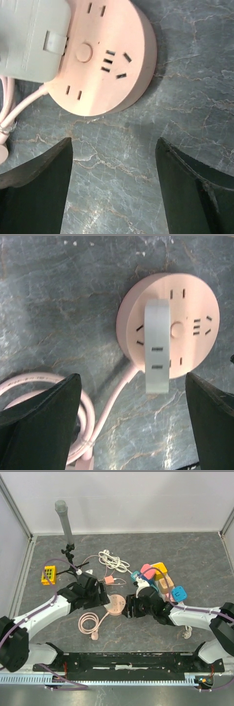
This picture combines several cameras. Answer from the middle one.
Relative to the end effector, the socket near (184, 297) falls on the right.
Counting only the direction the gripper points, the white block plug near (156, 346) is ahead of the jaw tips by 10 millimetres.
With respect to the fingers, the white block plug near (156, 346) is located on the right.
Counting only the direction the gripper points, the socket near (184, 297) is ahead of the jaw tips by 78 millimetres.
